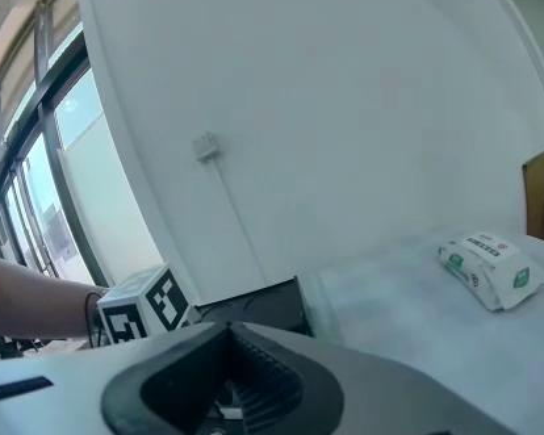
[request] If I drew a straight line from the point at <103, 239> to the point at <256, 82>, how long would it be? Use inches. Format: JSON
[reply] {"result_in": 57.9}
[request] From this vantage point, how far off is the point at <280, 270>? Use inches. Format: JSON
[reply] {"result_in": 29.2}
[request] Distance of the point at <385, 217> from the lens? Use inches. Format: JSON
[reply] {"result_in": 27.3}
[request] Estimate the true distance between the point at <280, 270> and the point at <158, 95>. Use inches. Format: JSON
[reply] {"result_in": 33.8}
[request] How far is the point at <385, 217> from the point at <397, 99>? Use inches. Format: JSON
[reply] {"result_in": 16.8}
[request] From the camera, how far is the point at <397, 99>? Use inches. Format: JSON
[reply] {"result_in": 24.8}
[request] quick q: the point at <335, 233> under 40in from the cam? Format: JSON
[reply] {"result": true}
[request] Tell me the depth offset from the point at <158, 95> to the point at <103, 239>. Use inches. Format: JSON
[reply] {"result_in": 19.5}
